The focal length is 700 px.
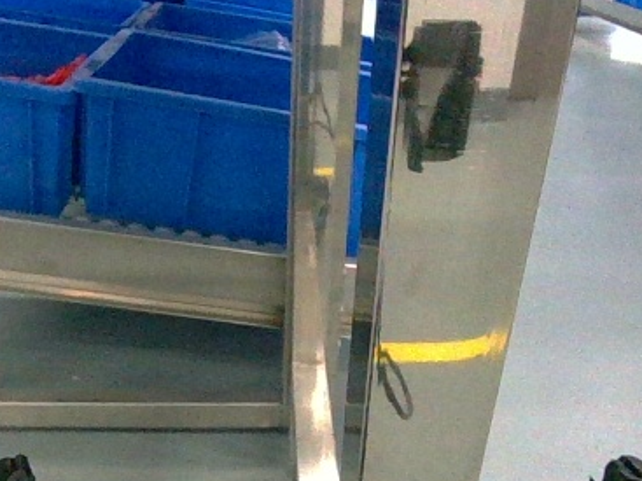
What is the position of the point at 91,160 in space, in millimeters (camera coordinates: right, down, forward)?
(-277, -97, 840)

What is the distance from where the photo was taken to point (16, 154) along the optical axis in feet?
2.71

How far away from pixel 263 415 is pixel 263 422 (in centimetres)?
1.3

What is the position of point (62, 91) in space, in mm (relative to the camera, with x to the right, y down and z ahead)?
(-292, -167, 788)

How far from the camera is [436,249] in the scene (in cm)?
18.5

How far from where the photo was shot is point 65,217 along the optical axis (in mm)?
861

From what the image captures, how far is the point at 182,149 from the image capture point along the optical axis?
84.3 cm

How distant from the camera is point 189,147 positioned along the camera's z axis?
842mm

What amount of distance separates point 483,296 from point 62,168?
757 mm

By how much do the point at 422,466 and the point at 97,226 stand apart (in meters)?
0.69

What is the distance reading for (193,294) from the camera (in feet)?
2.85

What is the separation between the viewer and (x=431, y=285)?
189 millimetres

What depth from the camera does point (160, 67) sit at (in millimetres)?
1111

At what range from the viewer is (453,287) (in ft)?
0.62

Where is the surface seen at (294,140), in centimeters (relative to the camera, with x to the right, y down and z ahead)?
(-2.7, -9.6, 70.2)
